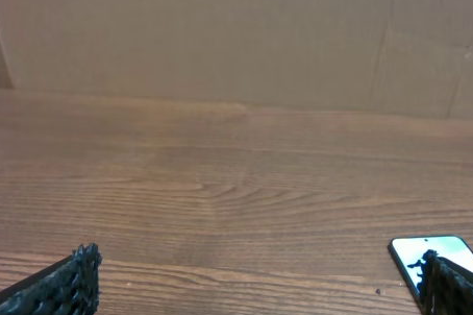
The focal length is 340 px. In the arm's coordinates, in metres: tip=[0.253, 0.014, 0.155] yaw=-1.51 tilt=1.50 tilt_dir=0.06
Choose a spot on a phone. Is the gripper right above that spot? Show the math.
Phone: at (406, 248)
Spot straight below the gripper: below the image
Offset right in the image: about 0.145 m
Offset up in the image: about 0.166 m
Image right, in the arm's axes = (cos(yaw), sin(yaw)) = (cos(-1.51), sin(-1.51)) = (0.061, -0.998)
Image up, in the arm's axes = (-sin(yaw), cos(yaw)) = (0.998, 0.061)
Move = offset right * image right + offset up * image up = 0.145 * (0.061, -0.998) + 0.166 * (0.998, 0.061) = (0.175, -0.135) m
New position = tip + move = (0.253, 0.014) + (0.175, -0.135) = (0.428, -0.121) m
Length of the move = sqrt(0.175^2 + (-0.135)^2) = 0.221 m
Lined up (within 0.02 m)? 0.221 >= 0.02, so no
